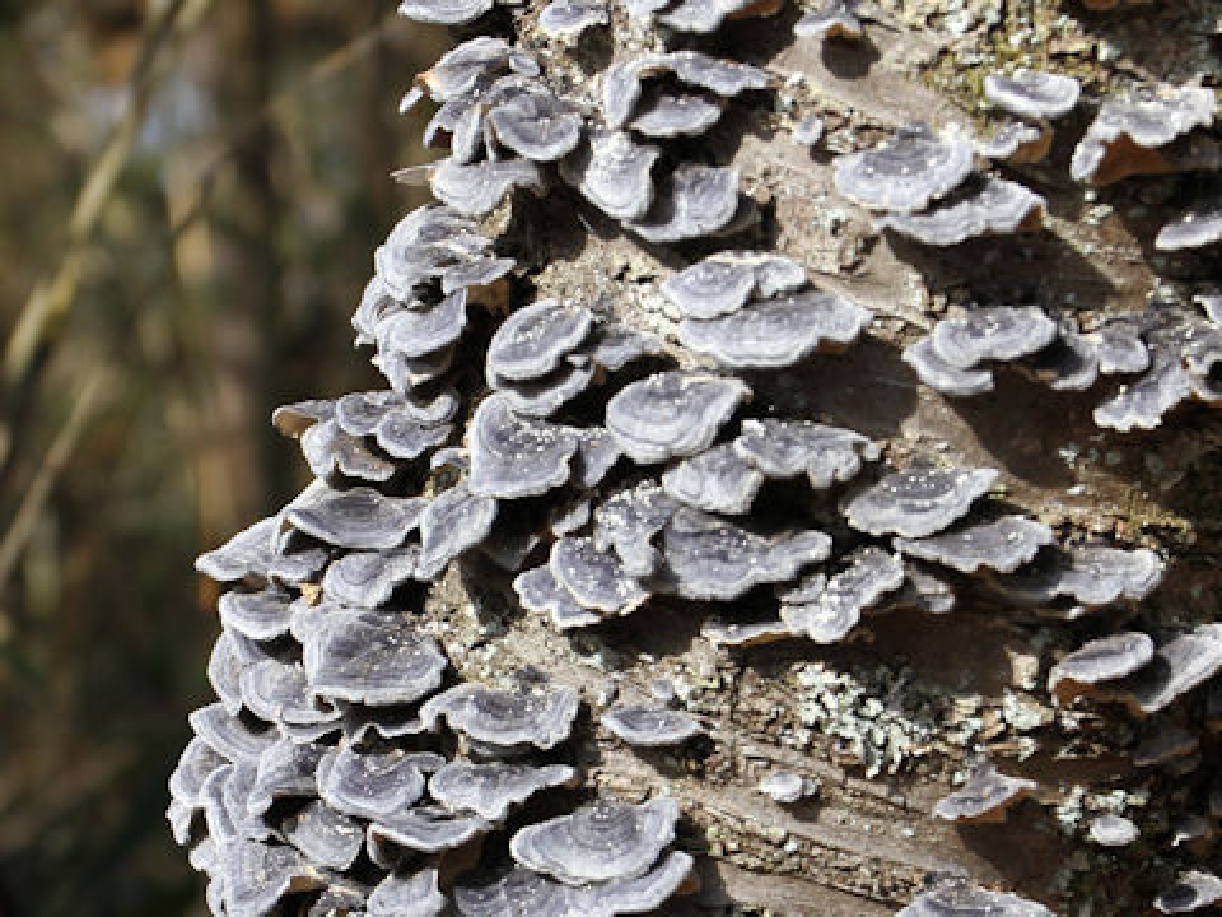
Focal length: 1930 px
What is the true length of the fungus cap seen at column 777, row 329, not its size in pixels, in mm?

37mm

Quick question, how long is the green lichen seen at column 884, row 714, in mm?

37mm

How far apart are the green lichen seen at column 884, row 714 and the fungus cap seen at column 777, row 329 in real space, point to point, in mm?

81mm

